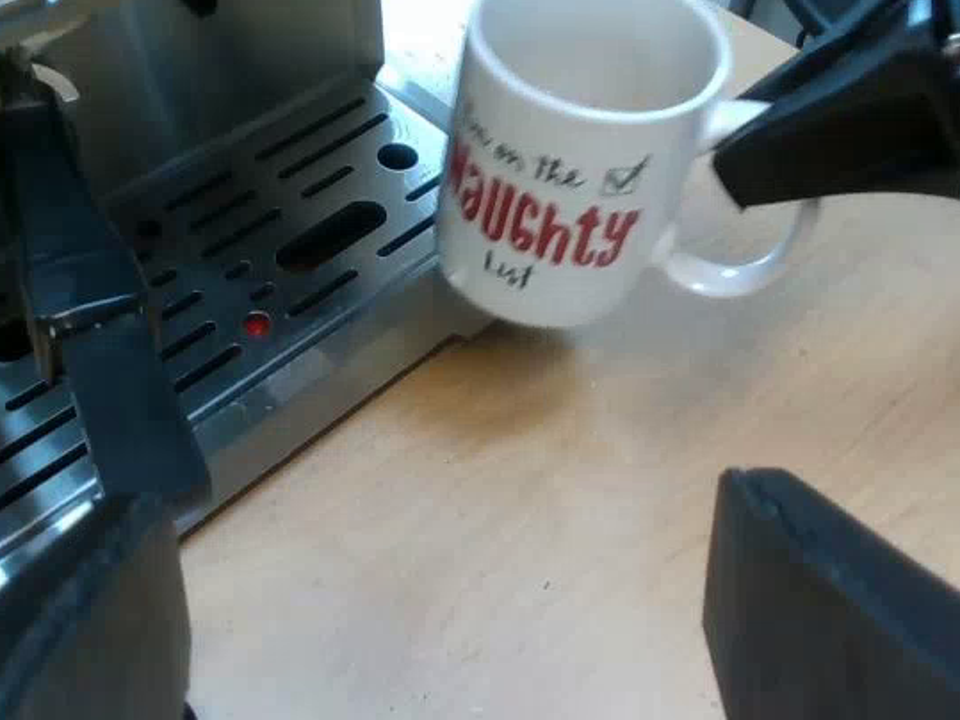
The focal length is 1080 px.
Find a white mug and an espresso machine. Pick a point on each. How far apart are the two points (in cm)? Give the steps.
White mug: pixel (595, 65), depth ~ 37.9 cm
Espresso machine: pixel (138, 171), depth ~ 45.6 cm
Offset in the image plane ~ 18.2 cm
Depth offset = 45.6 - 37.9 = 7.7 cm
Distance = sqrt(offset in the image plane**2 + depth offset**2) = sqrt(18.2**2 + 7.7**2) = 19.8 cm
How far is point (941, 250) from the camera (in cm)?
56.4
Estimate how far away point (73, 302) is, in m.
0.232
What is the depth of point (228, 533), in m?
0.419
